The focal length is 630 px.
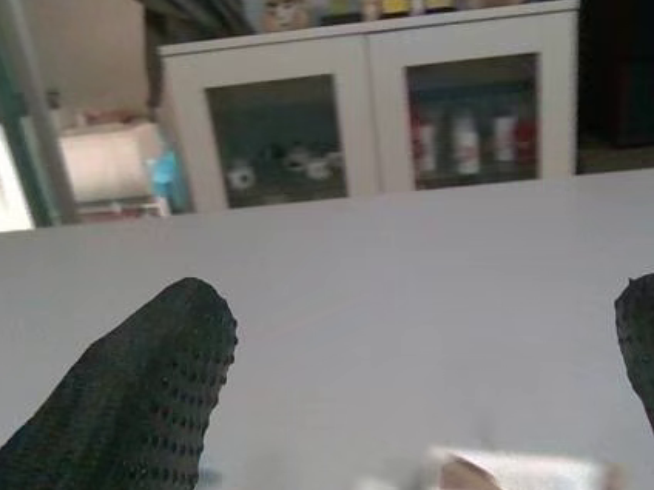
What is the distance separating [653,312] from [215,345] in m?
0.065

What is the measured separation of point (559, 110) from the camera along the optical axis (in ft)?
3.308

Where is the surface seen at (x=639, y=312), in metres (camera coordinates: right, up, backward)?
(0.047, -0.010, -0.091)

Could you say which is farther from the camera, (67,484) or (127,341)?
(127,341)

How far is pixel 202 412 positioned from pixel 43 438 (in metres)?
0.028

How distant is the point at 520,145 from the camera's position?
1.069 meters

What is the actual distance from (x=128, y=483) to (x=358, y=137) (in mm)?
1011

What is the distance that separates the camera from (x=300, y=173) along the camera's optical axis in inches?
43.50

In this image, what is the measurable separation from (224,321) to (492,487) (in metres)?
0.170

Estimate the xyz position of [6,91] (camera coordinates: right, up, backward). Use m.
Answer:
(-0.670, 0.320, -1.365)

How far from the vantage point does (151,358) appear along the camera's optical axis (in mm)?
76

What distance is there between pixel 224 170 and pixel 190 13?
0.353 m

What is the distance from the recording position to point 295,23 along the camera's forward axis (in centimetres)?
118.3

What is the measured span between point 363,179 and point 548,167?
31.7 cm

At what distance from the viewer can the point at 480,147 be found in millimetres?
1082

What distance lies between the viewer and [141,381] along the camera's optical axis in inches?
2.83

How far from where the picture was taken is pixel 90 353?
0.082 metres

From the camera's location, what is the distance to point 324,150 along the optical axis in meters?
1.086

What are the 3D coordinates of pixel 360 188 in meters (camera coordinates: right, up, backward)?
(0.057, 0.096, -1.086)
